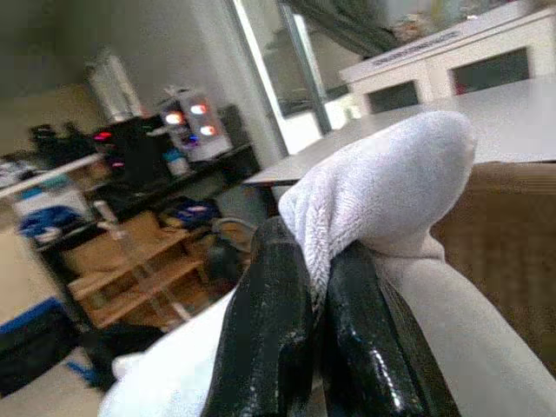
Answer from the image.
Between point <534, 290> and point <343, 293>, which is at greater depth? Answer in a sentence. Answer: It's point <534, 290>.
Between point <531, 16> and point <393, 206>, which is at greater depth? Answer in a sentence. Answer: It's point <531, 16>.
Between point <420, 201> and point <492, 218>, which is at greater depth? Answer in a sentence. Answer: It's point <492, 218>.
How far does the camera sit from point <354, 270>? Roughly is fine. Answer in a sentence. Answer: The camera is 0.07 m from point <354, 270>.
